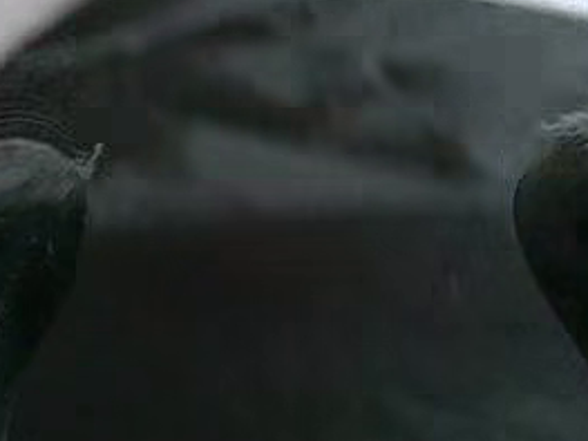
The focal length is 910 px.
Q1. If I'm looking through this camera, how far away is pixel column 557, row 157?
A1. about 9.5 centimeters

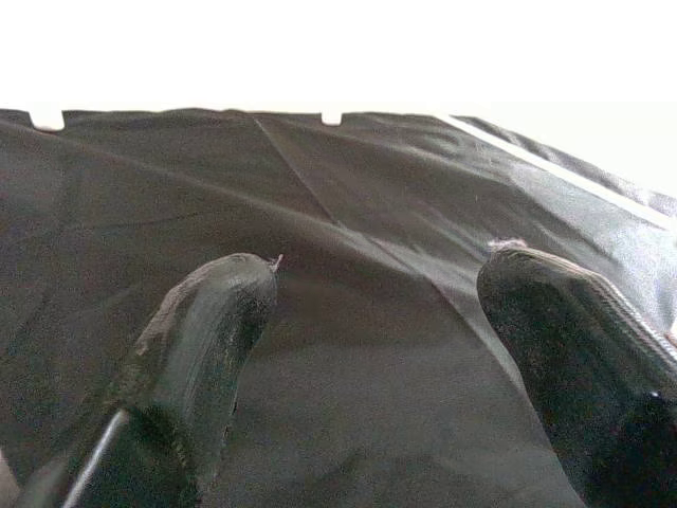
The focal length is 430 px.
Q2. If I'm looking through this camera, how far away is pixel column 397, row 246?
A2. about 33.7 centimeters

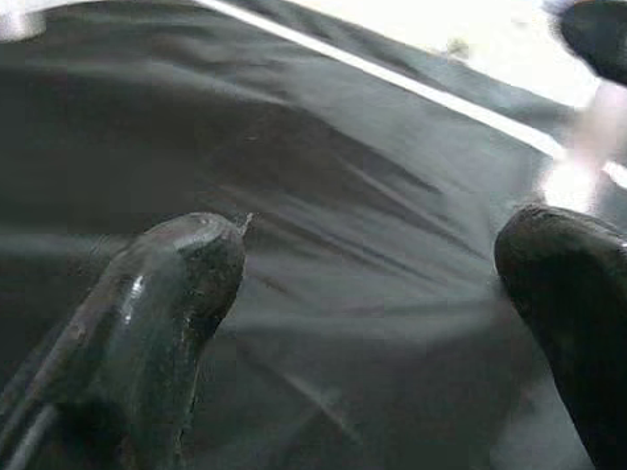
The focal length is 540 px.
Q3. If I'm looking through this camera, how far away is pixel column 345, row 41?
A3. about 59.8 centimeters

